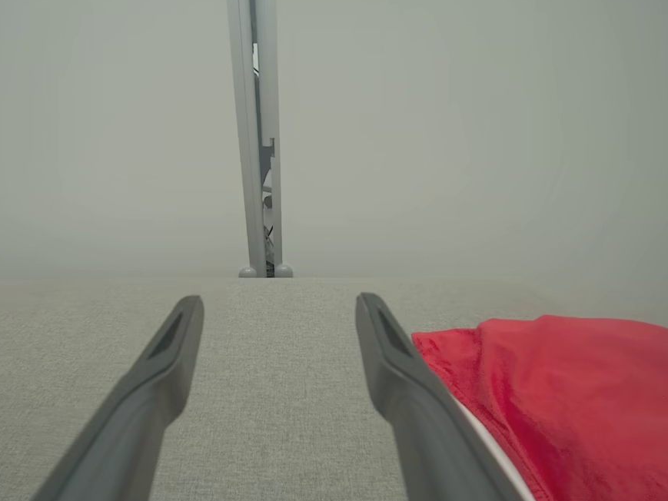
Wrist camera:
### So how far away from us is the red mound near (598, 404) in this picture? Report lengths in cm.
23.4 cm

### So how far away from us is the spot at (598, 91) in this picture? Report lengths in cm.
71.8 cm

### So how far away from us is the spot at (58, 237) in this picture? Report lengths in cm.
71.0 cm

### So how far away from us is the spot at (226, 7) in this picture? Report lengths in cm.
61.3 cm

